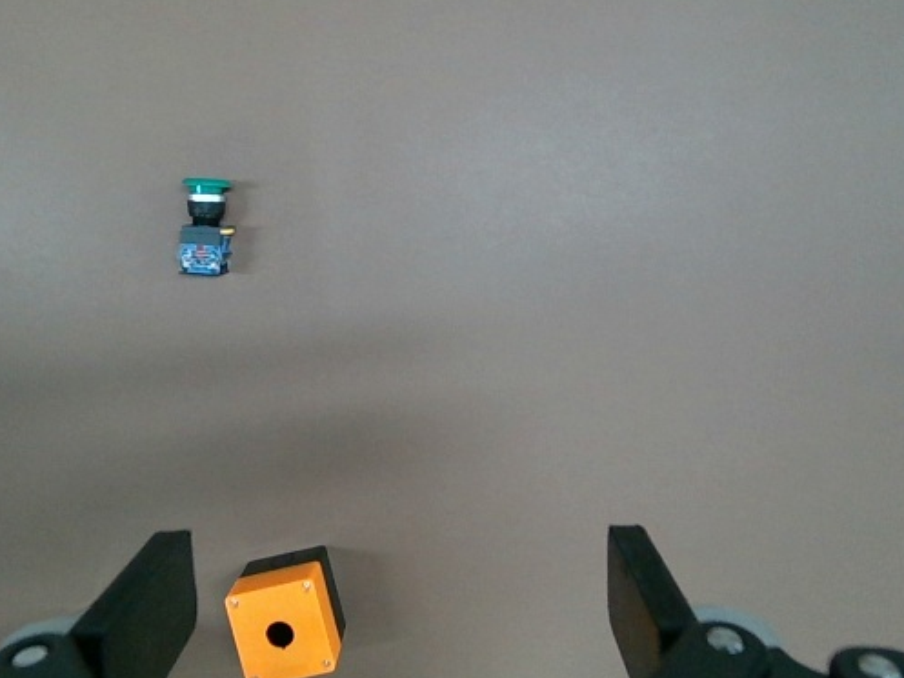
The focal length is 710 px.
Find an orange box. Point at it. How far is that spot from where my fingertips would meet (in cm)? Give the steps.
Where the fingertips would meet: at (401, 540), depth ~ 16.4 cm
Orange box: at (284, 608), depth ~ 55.2 cm
Ahead = object depth - fingertip depth = 55.2 - 16.4 = 38.8 cm
Right of the fingertips ~ -11.8 cm
Down from the fingertips ~ 19.5 cm
Straight-line distance = sqrt(ahead**2 + right**2 + down**2) = sqrt(38.8**2 + (-11.8)**2 + 19.5**2) = 45.0 cm
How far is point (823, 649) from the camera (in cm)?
61.8
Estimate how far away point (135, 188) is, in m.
0.590
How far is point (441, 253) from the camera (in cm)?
59.4
